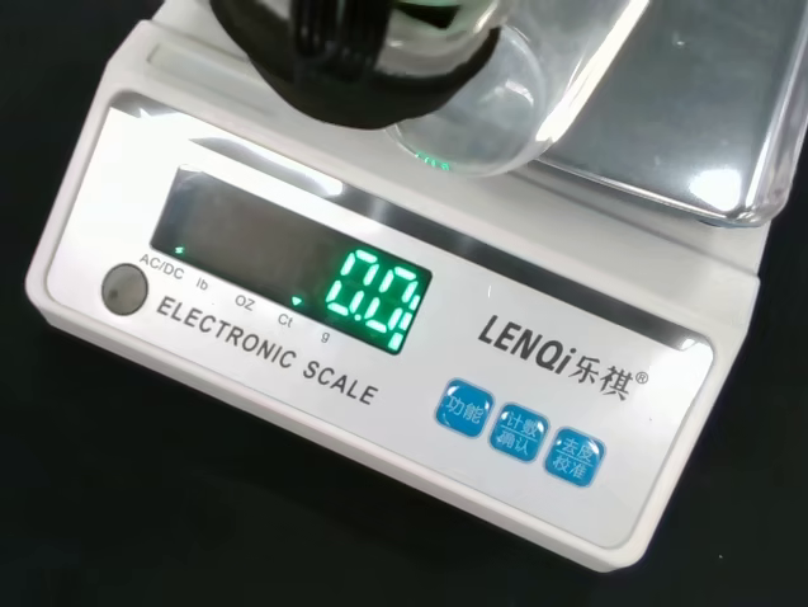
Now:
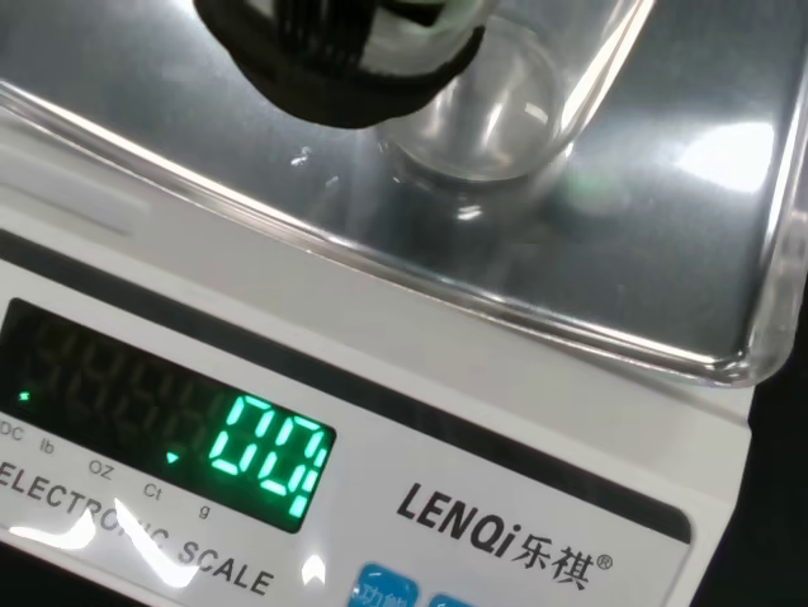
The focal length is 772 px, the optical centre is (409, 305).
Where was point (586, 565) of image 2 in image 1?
[627, 380]
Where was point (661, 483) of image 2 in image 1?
[688, 315]
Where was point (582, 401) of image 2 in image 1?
[627, 252]
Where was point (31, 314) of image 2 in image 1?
[193, 178]
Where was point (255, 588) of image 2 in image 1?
[363, 399]
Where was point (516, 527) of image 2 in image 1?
[573, 350]
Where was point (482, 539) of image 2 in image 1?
[545, 359]
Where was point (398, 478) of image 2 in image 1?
[480, 311]
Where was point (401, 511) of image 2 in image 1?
[481, 337]
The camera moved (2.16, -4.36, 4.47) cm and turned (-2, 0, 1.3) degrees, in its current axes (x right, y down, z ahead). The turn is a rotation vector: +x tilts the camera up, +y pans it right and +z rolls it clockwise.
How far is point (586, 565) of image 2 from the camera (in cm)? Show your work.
In image 1: (627, 380)
Lens distortion: small
Corrected for the turn = (627, 380) rotated by (2, 0, -1.3) degrees = (628, 348)
Parallax in y = 348 - 565 = -217 px
Pixels from centre = 348 - 305 = 43 px
Depth = (focal length · move down - pixels from centre · move ahead) / parallax = (772 · (-4.36) - 43 · 4.47) / (-217) = (-3365.92 - 192.21) / (-217) = -3558.13 / (-217) = 16.4 cm
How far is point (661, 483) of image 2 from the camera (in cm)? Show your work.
In image 1: (688, 315)
Lens distortion: small
Corrected for the turn = (688, 315) rotated by (2, 0, -1.3) degrees = (688, 282)
Parallax in y = 282 - 483 = -201 px
Pixels from centre = 282 - 305 = -23 px
Depth = (focal length · move down - pixels from centre · move ahead) / parallax = (772 · (-4.36) - (-23) · 4.47) / (-201) = (-3365.92 - (-102.81)) / (-201) = -3263.11 / (-201) = 16.2 cm
